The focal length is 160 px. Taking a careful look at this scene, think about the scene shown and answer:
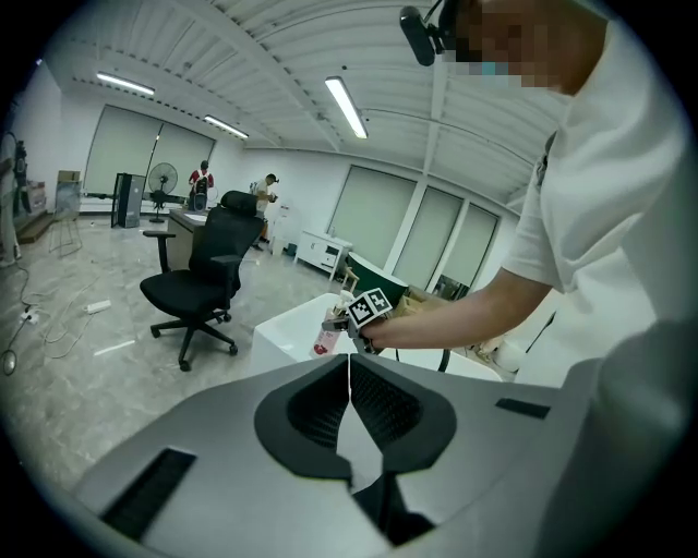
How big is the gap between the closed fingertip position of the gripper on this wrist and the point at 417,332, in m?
0.27

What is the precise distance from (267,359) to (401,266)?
3.16 m

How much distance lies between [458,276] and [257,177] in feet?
18.86

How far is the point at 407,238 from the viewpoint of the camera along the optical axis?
10.571ft

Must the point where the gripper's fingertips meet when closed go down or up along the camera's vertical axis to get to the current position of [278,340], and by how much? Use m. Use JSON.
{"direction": "down", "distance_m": 0.206}

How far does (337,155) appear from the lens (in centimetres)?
332.1

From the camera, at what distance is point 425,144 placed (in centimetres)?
214.4

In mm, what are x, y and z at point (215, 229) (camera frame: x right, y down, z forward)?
(-1015, -368, 1033)

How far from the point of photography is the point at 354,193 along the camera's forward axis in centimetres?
339.3

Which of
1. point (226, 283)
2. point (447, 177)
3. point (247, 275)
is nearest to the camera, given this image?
point (226, 283)

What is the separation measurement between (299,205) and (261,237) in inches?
54.91

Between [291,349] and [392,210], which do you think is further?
[392,210]

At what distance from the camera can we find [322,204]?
3.60 metres

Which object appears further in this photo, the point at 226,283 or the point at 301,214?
the point at 301,214

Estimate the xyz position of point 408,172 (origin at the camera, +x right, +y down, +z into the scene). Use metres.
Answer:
(1.235, -2.162, 2.953)

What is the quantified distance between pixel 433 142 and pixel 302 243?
292.6 centimetres

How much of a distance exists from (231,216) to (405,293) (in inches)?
104.96

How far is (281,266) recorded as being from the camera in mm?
2993

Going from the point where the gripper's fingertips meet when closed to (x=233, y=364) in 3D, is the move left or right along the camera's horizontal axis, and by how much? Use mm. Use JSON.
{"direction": "left", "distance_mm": 796}

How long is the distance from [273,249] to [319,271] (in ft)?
3.73

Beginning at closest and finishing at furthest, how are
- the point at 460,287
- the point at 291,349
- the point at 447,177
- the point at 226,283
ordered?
the point at 291,349 → the point at 226,283 → the point at 447,177 → the point at 460,287

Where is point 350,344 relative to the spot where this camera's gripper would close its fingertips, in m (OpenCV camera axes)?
(0.003, 0.291, 0.693)

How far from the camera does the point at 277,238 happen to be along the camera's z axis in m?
3.38

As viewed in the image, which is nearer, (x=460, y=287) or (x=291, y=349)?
(x=291, y=349)

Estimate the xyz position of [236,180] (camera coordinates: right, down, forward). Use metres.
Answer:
(-3.627, -3.147, 4.268)

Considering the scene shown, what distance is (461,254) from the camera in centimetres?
288.8

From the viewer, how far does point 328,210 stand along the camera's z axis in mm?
3580
